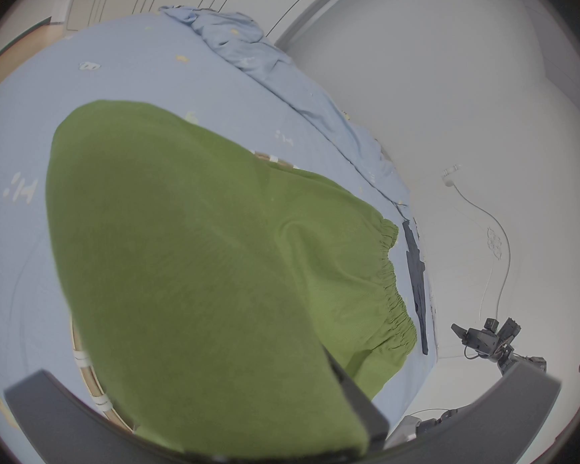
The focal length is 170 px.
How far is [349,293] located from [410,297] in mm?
669

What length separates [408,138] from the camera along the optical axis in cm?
150.3

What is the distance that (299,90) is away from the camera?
1.493 feet

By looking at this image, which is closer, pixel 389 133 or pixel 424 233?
pixel 424 233

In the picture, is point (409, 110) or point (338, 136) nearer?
point (338, 136)

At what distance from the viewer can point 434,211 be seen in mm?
1176

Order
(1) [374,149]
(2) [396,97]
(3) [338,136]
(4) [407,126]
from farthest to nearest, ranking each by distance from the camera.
(4) [407,126]
(2) [396,97]
(1) [374,149]
(3) [338,136]

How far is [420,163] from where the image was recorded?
1407 millimetres

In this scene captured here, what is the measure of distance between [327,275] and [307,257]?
29 mm

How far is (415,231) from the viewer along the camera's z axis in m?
1.157

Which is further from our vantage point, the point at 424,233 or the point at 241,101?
the point at 424,233

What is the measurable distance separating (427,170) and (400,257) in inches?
49.22

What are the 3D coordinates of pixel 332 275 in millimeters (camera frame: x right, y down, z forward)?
(46, 47, 180)

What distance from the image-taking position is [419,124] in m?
1.329

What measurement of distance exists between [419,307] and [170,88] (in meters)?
1.090

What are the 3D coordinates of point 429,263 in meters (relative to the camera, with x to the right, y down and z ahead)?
(1.046, 0.234, 1.089)

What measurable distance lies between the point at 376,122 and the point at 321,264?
5.988ft

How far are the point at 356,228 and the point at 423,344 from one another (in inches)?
34.96

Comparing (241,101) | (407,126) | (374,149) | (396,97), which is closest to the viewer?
(241,101)

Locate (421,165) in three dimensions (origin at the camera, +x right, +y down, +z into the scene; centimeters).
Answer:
(128.6, -64.7, 139.8)

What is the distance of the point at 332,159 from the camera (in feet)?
1.597

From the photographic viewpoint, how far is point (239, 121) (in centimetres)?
27.6

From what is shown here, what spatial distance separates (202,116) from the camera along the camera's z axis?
22.3 centimetres
